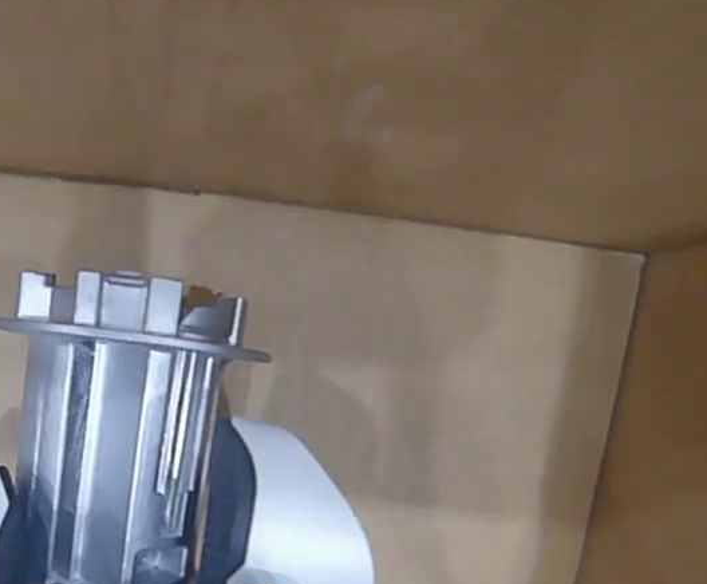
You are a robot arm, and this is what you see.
Q1. the depth at the flange at (117, 407)?
A1. about 10.0 centimetres

Q2. closer to camera: the box wall at (161, 3) or the point at (581, 275)?
A2. the box wall at (161, 3)

Q3. Camera distance of the point at (560, 362)?
A3. about 19.0 centimetres

Q4. Which is at less depth: the point at (331, 320) or the point at (0, 36)?
A4. the point at (0, 36)

